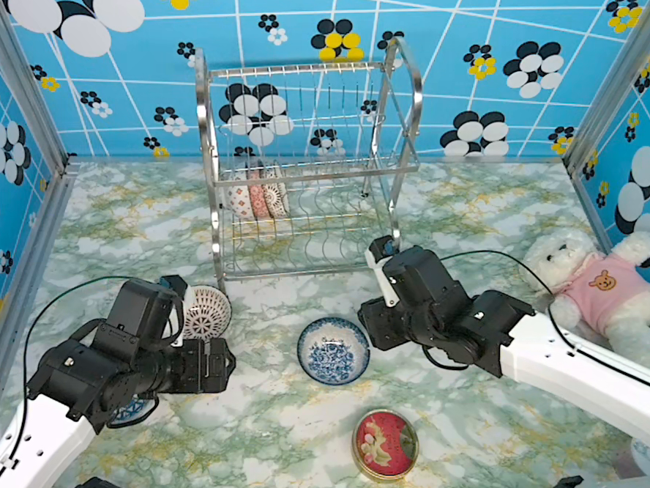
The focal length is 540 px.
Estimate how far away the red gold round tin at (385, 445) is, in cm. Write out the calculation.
Opposite edges: (360, 470), (410, 420)
Physical size ≈ 10.7 cm
Apparent size = √((410 - 360)² + (470 - 420)²) = 71 px
Depth = focal length · physical size / apparent size = 540 · 10.7 / 71 = 81.4 cm
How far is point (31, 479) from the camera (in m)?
0.454
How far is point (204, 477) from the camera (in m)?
0.811
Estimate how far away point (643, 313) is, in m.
0.882
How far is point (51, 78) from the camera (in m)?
1.088
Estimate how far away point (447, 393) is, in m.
0.891
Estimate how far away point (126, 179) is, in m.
1.199
